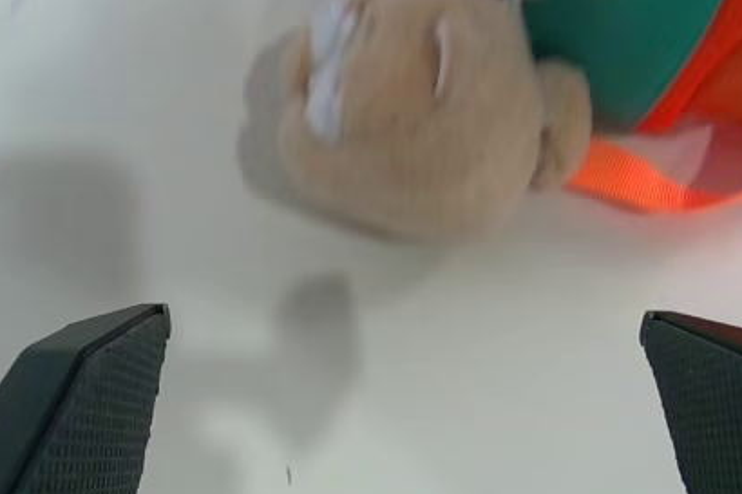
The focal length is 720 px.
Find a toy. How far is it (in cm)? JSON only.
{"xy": [402, 105], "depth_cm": 16.6}
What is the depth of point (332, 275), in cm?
18.7
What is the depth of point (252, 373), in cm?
18.0
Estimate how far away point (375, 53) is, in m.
0.166
